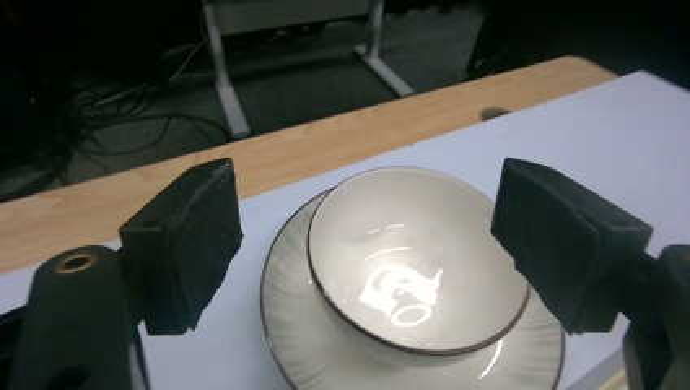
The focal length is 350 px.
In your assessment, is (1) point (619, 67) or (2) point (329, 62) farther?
(2) point (329, 62)

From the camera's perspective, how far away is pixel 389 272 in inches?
9.42

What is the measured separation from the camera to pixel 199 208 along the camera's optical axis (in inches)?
2.98

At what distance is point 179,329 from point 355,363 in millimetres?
158

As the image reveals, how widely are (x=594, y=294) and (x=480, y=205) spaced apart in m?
0.148

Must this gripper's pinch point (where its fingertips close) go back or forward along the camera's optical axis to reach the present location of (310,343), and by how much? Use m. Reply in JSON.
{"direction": "forward", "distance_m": 0.101}

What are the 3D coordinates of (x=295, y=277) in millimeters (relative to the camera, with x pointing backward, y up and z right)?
(-234, -54, -33)

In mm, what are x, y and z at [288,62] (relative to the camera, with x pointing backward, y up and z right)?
(-1839, 694, -294)

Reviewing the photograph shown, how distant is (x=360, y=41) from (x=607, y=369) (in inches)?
82.67

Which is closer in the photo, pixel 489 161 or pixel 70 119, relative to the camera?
pixel 489 161

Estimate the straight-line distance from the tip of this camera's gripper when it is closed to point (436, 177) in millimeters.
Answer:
127

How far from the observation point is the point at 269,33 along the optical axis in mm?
1968

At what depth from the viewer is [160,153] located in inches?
52.56

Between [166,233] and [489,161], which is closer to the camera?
[166,233]

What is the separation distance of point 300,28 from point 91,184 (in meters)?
1.934

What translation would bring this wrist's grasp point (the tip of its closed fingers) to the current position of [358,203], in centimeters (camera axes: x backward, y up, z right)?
(-11.5, -1.0, 0.4)

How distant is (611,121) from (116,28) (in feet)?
5.239

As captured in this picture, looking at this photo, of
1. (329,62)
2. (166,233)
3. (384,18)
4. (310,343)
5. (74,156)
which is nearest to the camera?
(166,233)

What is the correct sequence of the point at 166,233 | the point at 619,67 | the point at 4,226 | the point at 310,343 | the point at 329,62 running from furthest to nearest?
the point at 329,62
the point at 619,67
the point at 4,226
the point at 310,343
the point at 166,233

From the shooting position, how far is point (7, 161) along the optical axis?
4.106 feet

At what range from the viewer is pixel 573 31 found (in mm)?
1001

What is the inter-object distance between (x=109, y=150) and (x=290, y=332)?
1.436m

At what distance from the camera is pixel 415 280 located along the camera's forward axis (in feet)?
0.779

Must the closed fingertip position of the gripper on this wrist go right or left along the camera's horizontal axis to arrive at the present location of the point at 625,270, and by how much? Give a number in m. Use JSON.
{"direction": "right", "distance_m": 0.050}

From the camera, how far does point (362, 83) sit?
1733 millimetres

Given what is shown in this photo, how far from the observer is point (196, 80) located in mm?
1708

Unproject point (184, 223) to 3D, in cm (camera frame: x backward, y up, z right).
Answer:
(-7.0, -0.6, -3.2)
